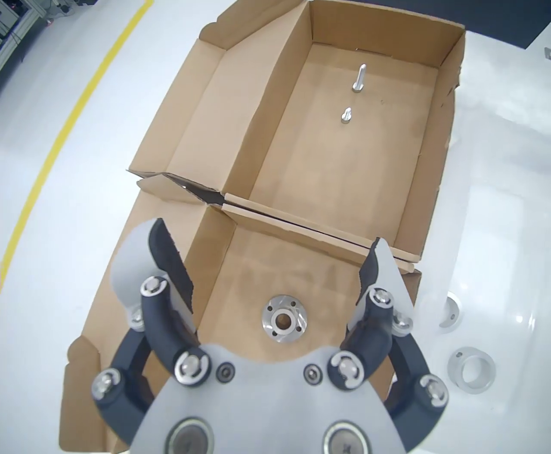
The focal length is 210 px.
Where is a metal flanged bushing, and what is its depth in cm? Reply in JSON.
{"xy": [284, 314], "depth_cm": 24.9}
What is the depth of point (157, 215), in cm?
37.3
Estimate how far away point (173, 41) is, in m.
1.325
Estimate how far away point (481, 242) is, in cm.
24.2
